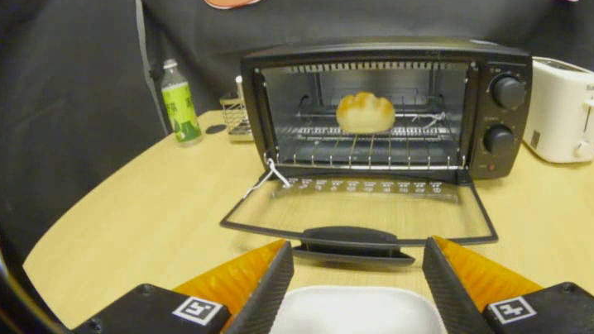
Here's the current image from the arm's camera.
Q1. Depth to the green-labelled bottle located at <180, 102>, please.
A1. about 50 centimetres

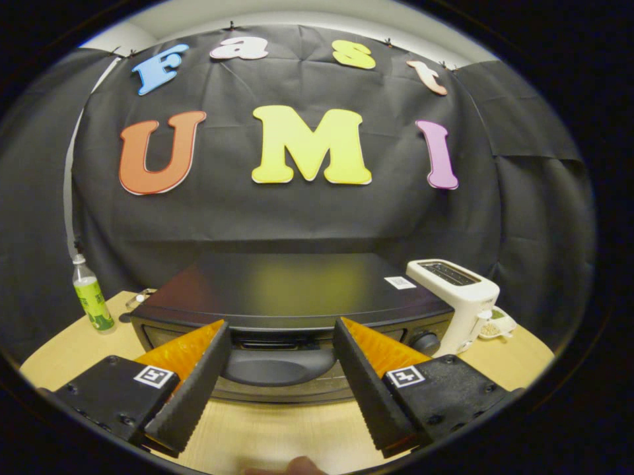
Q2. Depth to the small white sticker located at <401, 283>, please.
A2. about 25 centimetres

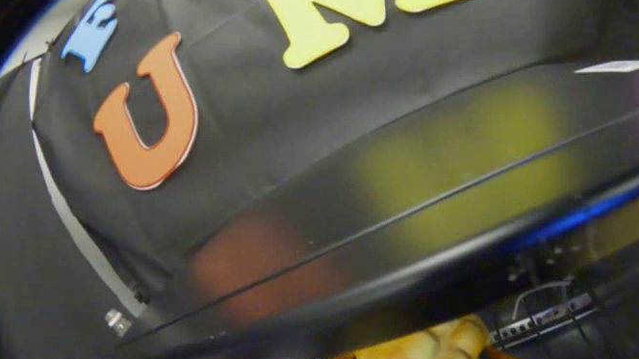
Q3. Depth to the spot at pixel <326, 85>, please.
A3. about 45 centimetres

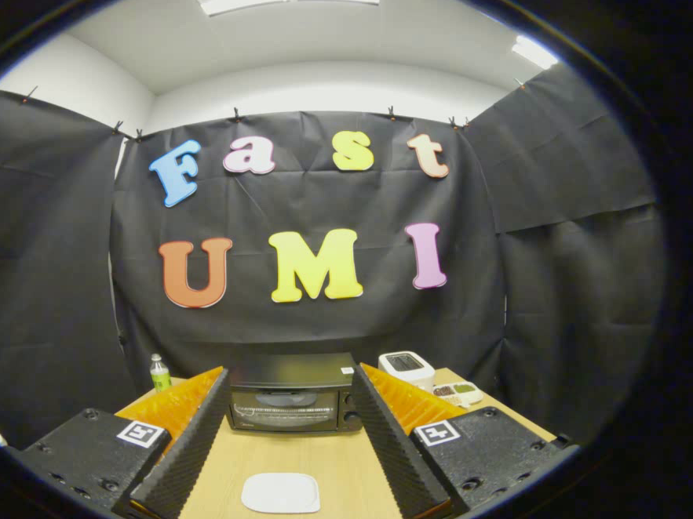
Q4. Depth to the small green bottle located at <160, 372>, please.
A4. about 51 centimetres

